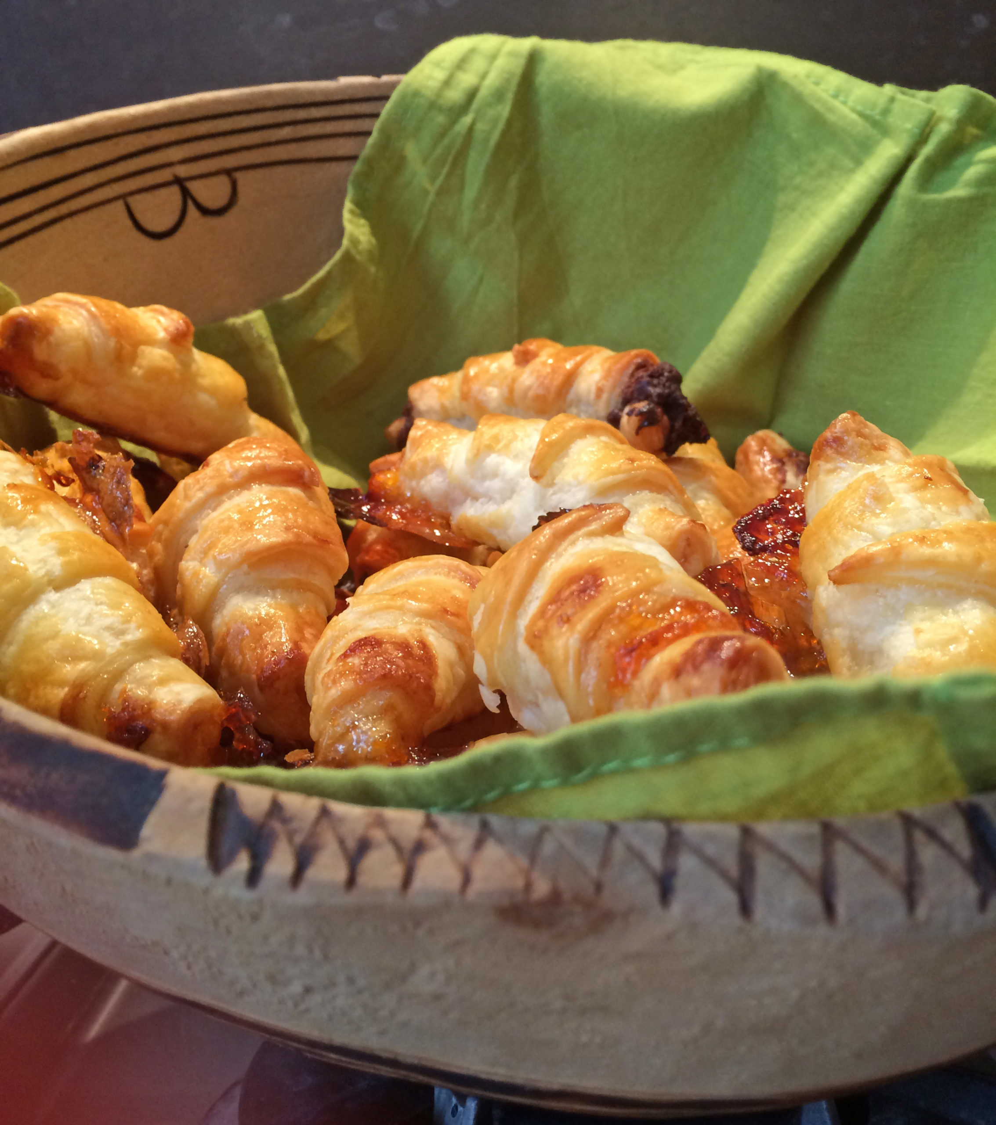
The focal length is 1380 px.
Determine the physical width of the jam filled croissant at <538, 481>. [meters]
Approximately 0.033 m.
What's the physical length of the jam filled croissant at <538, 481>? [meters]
It's about 0.085 m long.
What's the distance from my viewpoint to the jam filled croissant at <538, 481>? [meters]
That's 0.354 m.
